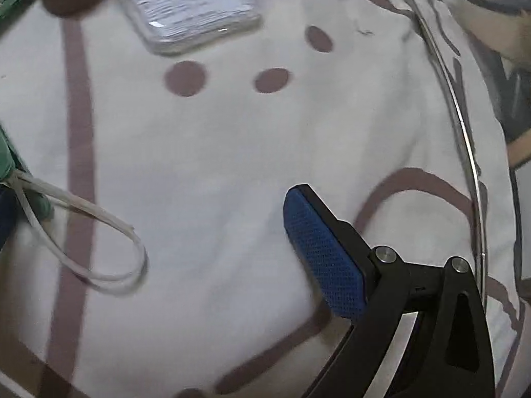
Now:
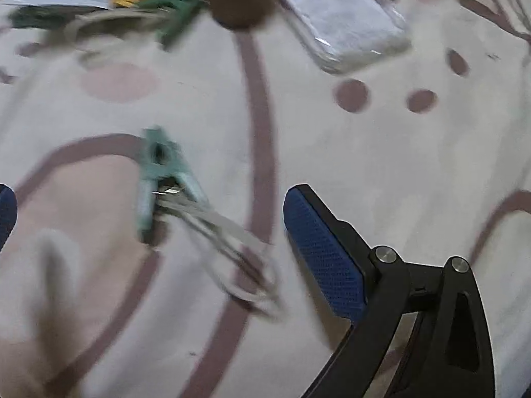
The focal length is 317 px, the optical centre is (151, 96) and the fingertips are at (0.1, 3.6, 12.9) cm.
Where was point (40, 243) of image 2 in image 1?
out of view
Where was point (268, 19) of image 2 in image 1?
[100, 4]
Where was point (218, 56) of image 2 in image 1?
[41, 45]
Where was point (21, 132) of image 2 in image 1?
out of view
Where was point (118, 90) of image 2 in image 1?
out of view
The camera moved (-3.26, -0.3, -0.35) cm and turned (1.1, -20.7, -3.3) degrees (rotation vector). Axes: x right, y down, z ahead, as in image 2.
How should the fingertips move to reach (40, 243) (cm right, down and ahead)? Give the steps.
In image 1: out of view, so can't triangulate
Depth by eye ≈ 13.0 cm
Right of the camera ≈ -5.2 cm
Down from the camera ≈ 6.9 cm
Offset = (right, down, depth) - fingertips = (-5.2, 6.9, 13.0) - (0.1, 3.6, 12.9) = (-5.3, 3.3, 0.1) cm
Between the fingers? no
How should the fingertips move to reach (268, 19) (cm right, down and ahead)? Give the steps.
In image 1: (100, 4)
Lens distortion: too large to triangulate
Depth by eye ≈ 17.8 cm
Right of the camera ≈ 7.0 cm
Down from the camera ≈ -4.7 cm
Offset = (right, down, depth) - fingertips = (7.0, -4.7, 17.8) - (0.1, 3.6, 12.9) = (6.9, -8.3, 4.9) cm
Between the fingers? no
